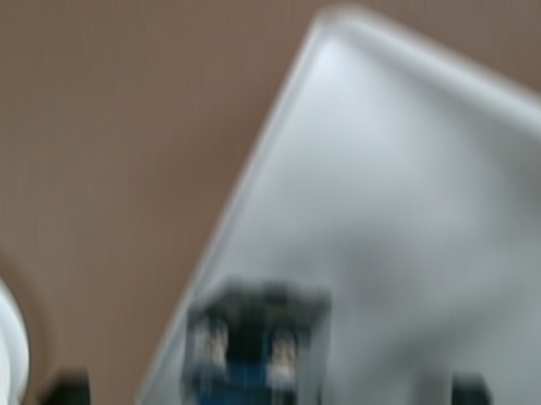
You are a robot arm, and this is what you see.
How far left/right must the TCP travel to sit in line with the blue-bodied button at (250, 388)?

Maybe 0.5 centimeters to the left.

